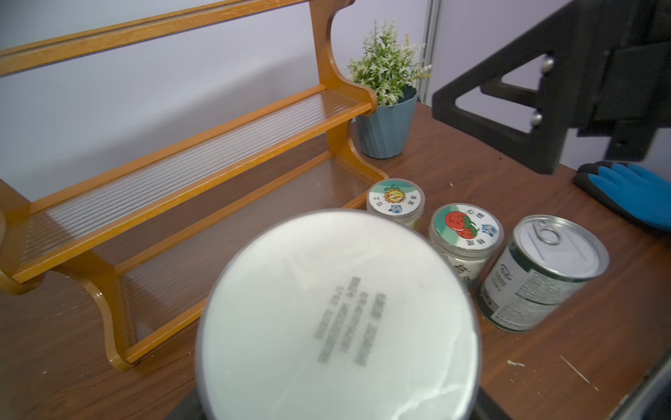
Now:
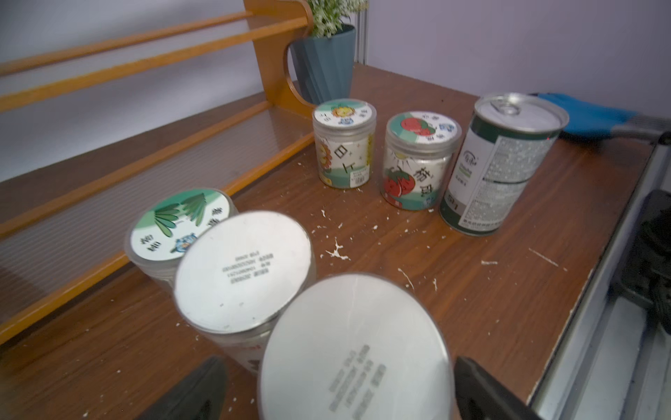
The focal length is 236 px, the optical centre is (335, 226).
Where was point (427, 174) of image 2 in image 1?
[464, 269]
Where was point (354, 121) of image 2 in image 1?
[403, 209]
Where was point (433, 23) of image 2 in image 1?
hidden
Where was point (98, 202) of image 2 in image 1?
[199, 241]
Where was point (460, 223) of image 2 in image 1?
[493, 317]
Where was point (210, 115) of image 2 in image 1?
[280, 158]
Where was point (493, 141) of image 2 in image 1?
[526, 270]
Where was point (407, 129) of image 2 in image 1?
[450, 226]
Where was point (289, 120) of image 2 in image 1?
[346, 174]
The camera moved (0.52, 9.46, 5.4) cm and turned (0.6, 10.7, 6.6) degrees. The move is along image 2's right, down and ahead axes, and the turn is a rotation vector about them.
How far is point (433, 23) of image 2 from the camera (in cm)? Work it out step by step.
In image 1: hidden, so can't triangulate
Estimated depth ≈ 59.7 cm
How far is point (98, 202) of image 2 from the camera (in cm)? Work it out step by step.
In image 1: (199, 241)
Lens distortion: small
Without the rotation = (199, 241) rotated by (-0.6, -10.7, -6.6) degrees = (136, 266)
Shift in y = 266 - 202 = 64 px
Pixels from centre = 266 - 226 = 40 px
Depth = (focal length * move down - pixels from centre * move ahead) / shift = (236 * 9.46 - 40 * 5.4) / 64 = (2232.56 - 216) / 64 = 2016.56 / 64 = 31.5 cm
